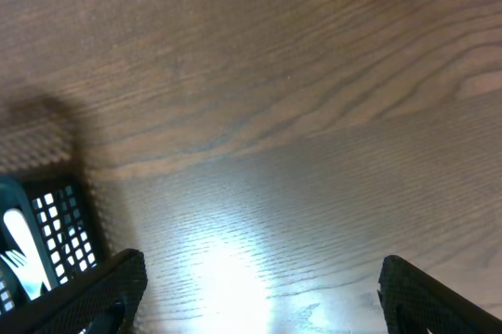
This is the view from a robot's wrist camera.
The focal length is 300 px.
> Give the lateral move that would center the gripper on the white utensil at (14,219). Round it.
Probably 0.26 meters to the left.
> Is the fingertip distance to the white plastic fork at (24,270) shorter than 0.9 meters? True or false?
True
> how far till the fingertips are even with the white utensil at (14,219)
Round it.
0.19 meters or so.
